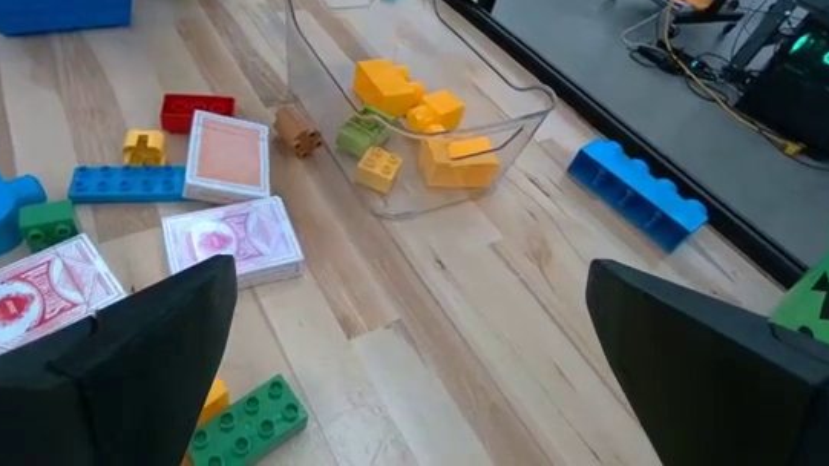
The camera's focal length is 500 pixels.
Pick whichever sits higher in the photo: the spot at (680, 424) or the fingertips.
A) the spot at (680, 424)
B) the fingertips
B) the fingertips
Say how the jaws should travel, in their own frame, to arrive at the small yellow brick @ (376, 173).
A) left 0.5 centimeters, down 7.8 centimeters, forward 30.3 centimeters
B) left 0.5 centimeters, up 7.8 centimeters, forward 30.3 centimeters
A) left 0.5 centimeters, down 7.8 centimeters, forward 30.3 centimeters
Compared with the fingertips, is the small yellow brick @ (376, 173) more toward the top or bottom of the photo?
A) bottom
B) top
B) top
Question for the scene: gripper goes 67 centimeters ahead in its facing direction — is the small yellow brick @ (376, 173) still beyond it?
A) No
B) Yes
A) No
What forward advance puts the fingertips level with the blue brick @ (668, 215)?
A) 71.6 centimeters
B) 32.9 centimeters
B) 32.9 centimeters
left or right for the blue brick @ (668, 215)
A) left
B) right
B) right
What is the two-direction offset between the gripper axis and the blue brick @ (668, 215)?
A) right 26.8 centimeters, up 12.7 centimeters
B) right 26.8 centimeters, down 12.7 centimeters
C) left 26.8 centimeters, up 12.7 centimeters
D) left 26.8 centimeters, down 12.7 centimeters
B) right 26.8 centimeters, down 12.7 centimeters
